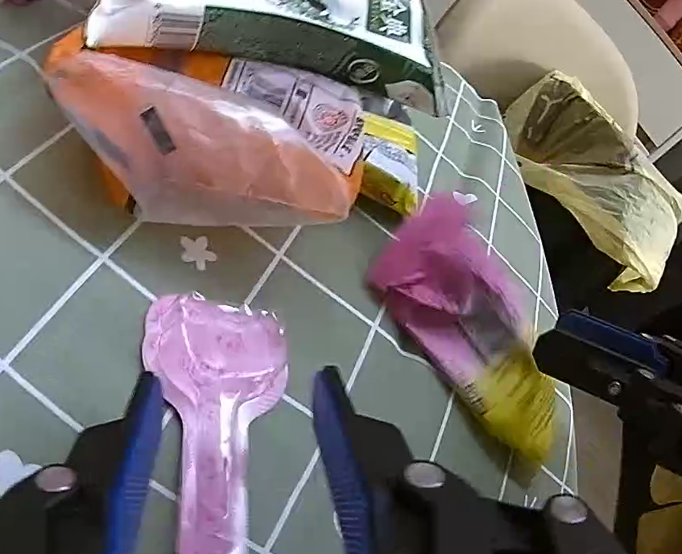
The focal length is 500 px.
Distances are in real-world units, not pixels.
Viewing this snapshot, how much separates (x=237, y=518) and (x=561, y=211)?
42.0 centimetres

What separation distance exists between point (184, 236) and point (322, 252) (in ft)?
0.196

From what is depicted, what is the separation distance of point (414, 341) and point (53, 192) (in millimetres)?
157

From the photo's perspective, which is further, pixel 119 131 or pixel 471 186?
pixel 471 186

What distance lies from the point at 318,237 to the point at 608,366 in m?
0.133

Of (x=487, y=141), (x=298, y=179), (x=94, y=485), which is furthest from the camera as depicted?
(x=487, y=141)

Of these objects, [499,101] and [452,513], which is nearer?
[452,513]

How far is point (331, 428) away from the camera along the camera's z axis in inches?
4.00

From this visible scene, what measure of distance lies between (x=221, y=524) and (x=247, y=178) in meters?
0.107

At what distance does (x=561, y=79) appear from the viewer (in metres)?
0.447

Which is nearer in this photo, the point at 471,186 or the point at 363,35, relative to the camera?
the point at 363,35

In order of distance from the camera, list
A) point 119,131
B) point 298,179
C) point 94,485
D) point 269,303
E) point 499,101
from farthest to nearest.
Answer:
point 499,101 > point 269,303 > point 298,179 > point 119,131 > point 94,485

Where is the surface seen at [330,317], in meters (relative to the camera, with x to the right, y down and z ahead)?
(-0.004, 0.016, 0.194)

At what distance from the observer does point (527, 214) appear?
1.099 ft

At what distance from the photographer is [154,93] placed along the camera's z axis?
135 millimetres

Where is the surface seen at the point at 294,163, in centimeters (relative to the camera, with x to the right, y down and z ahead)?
(-1.4, -3.6, 15.5)

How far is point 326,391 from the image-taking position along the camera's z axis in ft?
0.355

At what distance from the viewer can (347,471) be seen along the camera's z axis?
0.088 meters

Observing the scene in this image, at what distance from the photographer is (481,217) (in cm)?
29.5

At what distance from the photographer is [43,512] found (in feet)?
0.194

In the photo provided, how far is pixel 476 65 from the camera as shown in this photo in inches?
17.75

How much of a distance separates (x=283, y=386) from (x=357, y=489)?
8.9cm

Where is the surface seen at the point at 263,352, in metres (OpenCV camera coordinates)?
(-0.026, 0.026, 0.169)
